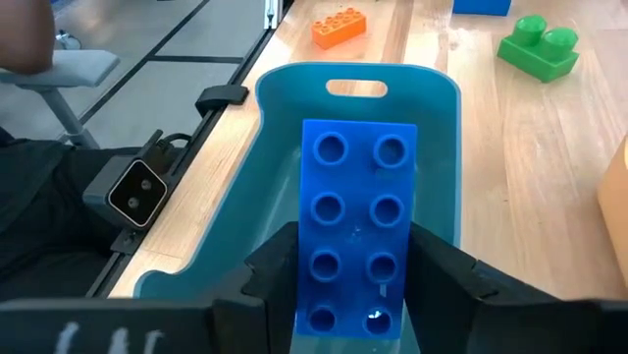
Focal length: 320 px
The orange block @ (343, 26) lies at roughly 385 millimeters from the camera.
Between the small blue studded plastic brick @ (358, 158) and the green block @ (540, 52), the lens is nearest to the small blue studded plastic brick.
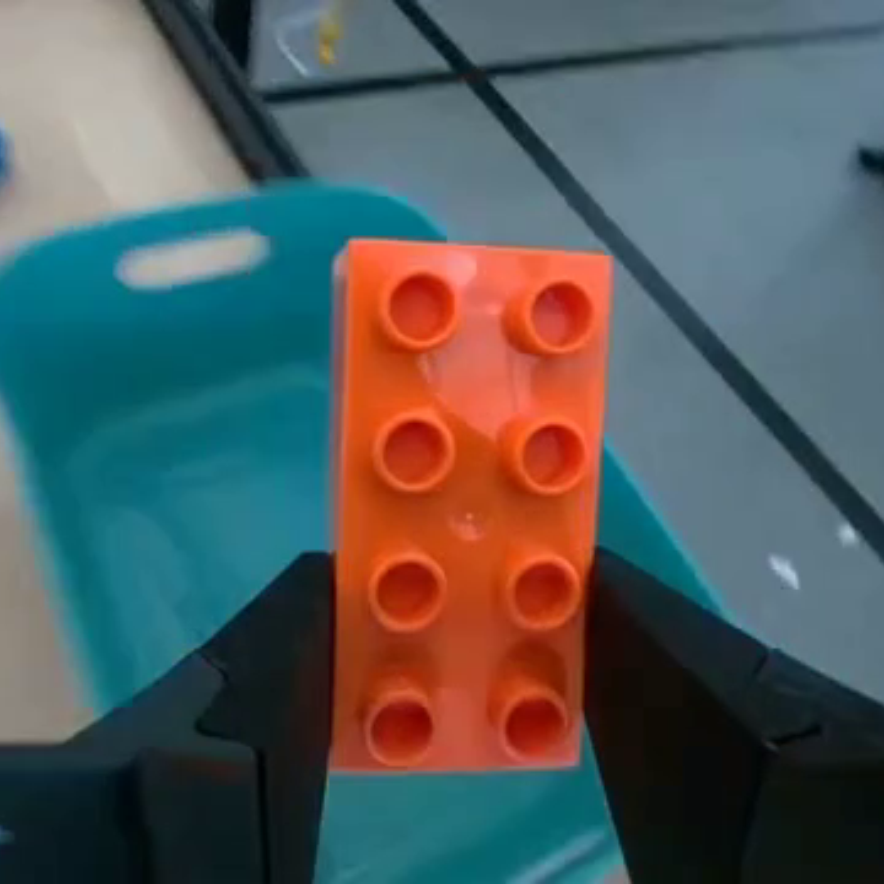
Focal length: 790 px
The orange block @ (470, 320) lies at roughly 92 millimeters from the camera.
